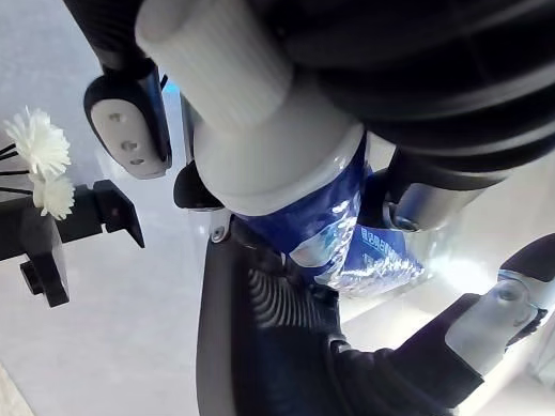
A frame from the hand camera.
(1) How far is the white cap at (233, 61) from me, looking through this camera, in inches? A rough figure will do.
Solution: approximately 2 inches
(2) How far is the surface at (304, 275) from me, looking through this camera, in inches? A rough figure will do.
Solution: approximately 5 inches
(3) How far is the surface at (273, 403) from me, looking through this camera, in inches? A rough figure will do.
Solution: approximately 4 inches
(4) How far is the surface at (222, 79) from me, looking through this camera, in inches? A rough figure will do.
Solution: approximately 2 inches
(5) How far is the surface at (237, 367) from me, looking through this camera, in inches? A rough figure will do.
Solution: approximately 4 inches
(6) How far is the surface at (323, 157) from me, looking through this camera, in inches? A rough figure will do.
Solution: approximately 3 inches
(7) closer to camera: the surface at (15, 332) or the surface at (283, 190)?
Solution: the surface at (283, 190)
